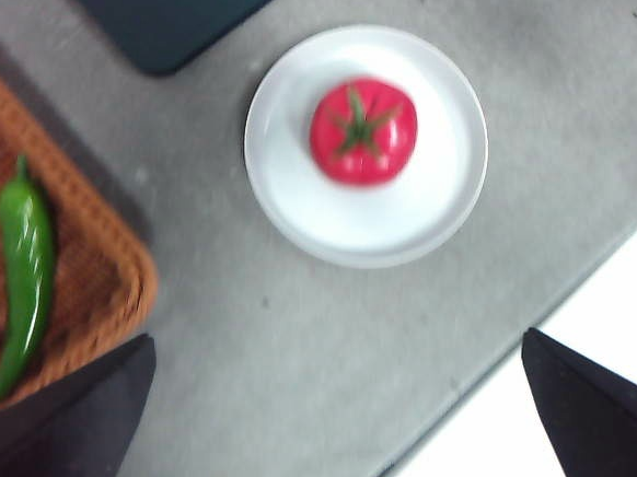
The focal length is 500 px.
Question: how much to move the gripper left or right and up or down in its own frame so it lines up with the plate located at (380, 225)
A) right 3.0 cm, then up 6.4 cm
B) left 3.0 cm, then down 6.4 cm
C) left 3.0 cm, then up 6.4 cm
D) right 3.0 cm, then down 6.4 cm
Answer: D) right 3.0 cm, then down 6.4 cm

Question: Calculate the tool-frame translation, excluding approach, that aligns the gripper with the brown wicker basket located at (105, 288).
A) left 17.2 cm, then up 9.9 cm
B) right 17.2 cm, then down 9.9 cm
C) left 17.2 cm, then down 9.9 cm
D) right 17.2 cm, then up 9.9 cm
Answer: C) left 17.2 cm, then down 9.9 cm

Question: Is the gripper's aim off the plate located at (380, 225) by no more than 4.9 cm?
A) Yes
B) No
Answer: B) No

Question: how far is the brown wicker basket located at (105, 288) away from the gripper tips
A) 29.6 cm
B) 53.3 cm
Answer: A) 29.6 cm

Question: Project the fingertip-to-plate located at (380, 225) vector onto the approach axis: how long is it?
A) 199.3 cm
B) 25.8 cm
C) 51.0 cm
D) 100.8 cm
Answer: B) 25.8 cm

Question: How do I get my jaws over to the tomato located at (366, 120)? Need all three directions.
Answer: right 1.6 cm, then up 2.0 cm, then forward 23.7 cm

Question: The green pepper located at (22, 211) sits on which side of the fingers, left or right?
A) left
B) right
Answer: A) left

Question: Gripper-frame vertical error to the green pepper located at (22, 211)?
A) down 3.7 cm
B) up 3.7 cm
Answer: A) down 3.7 cm

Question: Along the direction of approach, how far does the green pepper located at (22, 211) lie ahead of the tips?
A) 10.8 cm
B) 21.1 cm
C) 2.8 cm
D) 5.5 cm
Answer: B) 21.1 cm

